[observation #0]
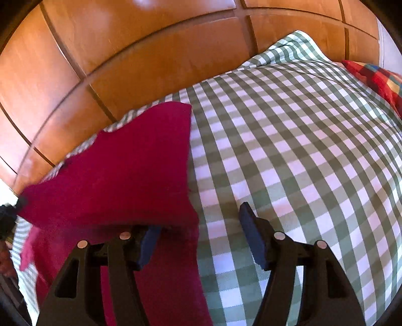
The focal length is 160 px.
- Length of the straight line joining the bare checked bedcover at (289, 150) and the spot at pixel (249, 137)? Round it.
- About 5 cm.
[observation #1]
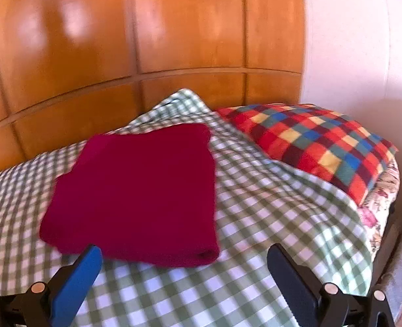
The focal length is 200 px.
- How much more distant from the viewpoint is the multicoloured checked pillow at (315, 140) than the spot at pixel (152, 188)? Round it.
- About 13 cm further away.
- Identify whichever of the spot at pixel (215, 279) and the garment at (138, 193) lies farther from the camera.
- The garment at (138, 193), I'd say.
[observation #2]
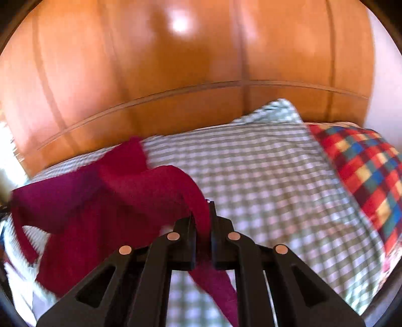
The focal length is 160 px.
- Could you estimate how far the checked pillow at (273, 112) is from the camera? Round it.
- Approximately 47 cm.
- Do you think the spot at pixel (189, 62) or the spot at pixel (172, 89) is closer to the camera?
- The spot at pixel (189, 62), I think.
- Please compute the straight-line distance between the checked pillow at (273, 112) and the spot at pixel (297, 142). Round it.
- That's roughly 15 cm.
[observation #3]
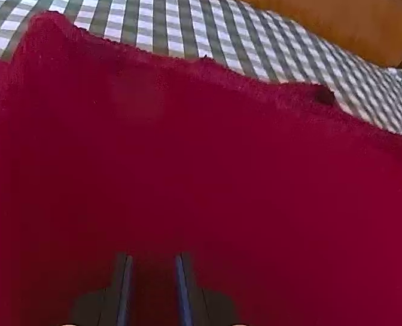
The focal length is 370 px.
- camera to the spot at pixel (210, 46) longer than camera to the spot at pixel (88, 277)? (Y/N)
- Y
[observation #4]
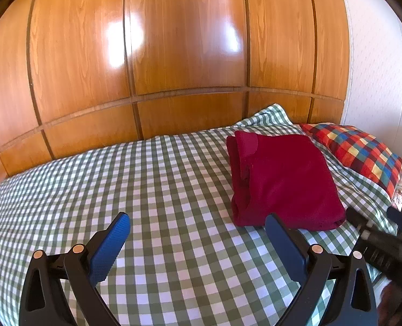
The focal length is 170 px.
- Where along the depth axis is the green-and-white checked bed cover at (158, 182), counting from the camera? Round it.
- 34 cm or so.
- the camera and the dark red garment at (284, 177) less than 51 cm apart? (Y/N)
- Y
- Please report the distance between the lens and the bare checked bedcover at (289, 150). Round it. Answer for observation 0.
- It's 14 cm away.
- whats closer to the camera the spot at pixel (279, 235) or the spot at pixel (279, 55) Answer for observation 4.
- That's the spot at pixel (279, 235).
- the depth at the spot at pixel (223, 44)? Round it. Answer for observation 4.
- It's 43 cm away.
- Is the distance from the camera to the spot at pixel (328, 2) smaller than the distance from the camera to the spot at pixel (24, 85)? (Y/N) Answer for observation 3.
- N
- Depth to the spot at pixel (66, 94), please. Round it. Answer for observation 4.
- I'd estimate 38 cm.
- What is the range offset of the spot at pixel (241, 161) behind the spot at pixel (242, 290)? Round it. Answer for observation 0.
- Estimated 6 cm.
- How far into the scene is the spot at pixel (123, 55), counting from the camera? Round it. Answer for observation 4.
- It's 38 cm away.
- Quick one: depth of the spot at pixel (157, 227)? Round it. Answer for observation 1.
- Somewhere near 19 cm.
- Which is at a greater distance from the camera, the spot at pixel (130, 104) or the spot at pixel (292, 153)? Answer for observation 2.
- That would be the spot at pixel (130, 104).
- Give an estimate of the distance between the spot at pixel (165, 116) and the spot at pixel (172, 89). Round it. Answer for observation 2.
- I'd say 10 cm.
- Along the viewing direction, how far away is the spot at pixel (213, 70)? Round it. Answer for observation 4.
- Estimated at 48 cm.
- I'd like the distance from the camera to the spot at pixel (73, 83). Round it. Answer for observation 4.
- The depth is 37 cm.
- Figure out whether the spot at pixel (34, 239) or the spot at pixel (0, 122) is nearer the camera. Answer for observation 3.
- I'd say the spot at pixel (34, 239).
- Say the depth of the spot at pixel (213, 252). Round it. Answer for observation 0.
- 11 cm or so.
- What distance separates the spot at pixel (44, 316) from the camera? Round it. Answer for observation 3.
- Looks like 11 cm.
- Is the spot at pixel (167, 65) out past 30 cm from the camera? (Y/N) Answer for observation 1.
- Y
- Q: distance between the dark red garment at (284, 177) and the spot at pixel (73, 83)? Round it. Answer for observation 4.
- About 62 cm.
